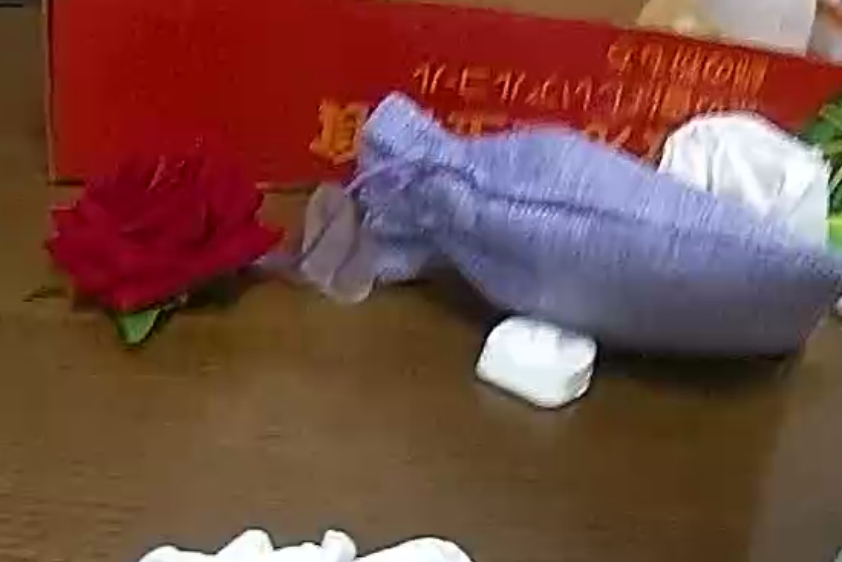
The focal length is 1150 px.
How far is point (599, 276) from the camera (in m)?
0.282
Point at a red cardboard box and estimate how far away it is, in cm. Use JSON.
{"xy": [496, 19], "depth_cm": 33.6}
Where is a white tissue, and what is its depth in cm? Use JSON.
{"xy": [735, 156], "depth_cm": 34.3}
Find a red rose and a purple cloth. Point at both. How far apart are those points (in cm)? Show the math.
Red rose: at (147, 233), depth ≈ 27.9 cm
Purple cloth: at (547, 219), depth ≈ 27.8 cm
Difference in the image plane ≈ 9.9 cm
Depth difference = 27.9 - 27.8 = 0.1 cm
Distance = √(difference in the image plane² + depth difference²) = √(9.9² + 0.1²) = 9.9 cm
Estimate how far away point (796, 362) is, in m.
0.319
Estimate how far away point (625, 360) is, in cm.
30.4
